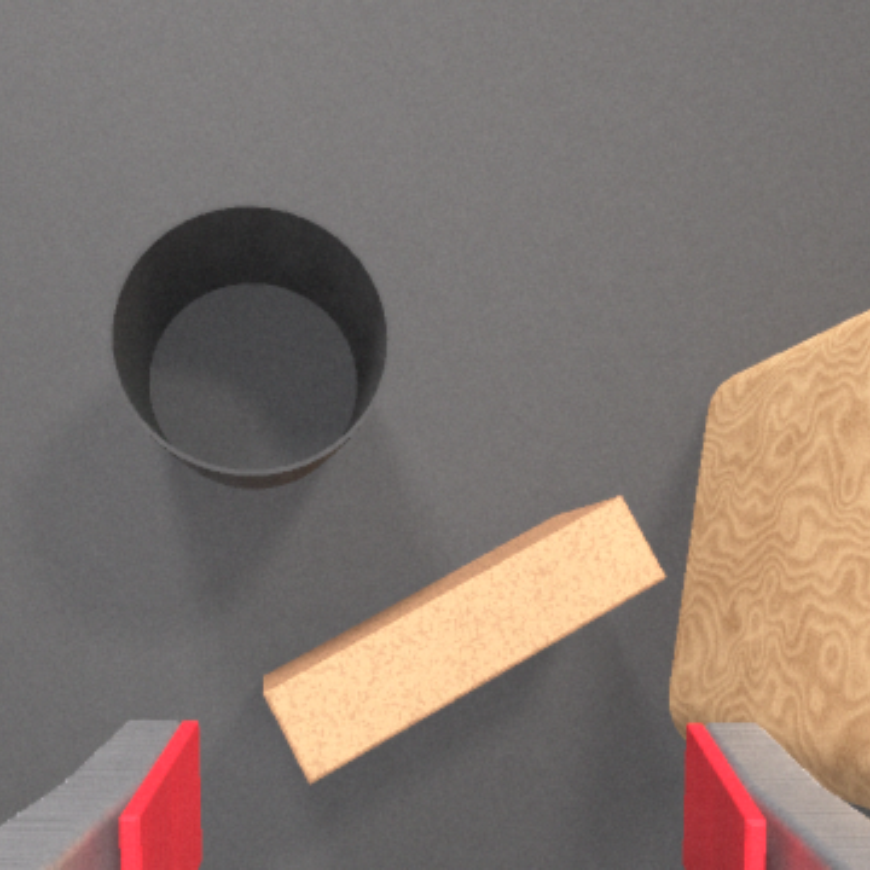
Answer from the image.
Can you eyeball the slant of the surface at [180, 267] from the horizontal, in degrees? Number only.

87

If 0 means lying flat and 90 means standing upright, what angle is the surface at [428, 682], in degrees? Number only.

0

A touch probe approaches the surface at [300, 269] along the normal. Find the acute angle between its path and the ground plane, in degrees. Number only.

3

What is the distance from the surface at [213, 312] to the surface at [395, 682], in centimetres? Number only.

11.5

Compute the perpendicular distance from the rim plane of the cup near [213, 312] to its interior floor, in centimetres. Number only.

5.0

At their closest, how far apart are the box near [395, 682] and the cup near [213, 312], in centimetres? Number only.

3.9

